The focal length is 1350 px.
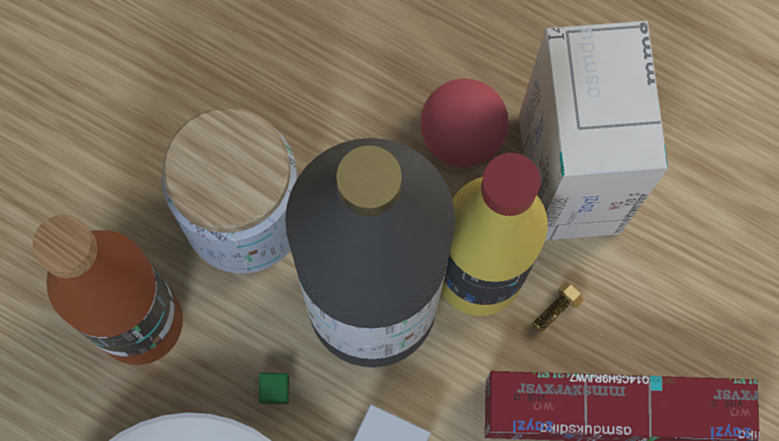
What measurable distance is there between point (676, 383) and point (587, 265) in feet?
0.362

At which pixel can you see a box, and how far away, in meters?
(619, 407), 0.860 meters

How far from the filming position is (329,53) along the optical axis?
0.969 metres

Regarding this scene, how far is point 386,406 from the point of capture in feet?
2.974

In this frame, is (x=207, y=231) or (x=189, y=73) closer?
(x=207, y=231)

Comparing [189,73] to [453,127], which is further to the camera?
[189,73]

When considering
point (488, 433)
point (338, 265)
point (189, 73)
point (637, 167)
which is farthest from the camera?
point (189, 73)

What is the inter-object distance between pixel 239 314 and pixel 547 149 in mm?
243

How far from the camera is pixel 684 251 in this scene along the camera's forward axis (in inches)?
36.80

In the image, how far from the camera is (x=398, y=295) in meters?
0.687

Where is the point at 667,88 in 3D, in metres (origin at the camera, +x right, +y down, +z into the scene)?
(0.198, -0.094, 0.964)

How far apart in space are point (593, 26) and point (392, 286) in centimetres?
22.6

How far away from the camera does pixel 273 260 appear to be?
2.993ft

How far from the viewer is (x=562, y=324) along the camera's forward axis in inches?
36.27

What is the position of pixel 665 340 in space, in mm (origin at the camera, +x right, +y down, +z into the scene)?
(188, 82, 919)

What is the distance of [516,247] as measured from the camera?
769 mm

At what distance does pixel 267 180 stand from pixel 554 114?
6.97 inches

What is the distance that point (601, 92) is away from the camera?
0.791 meters
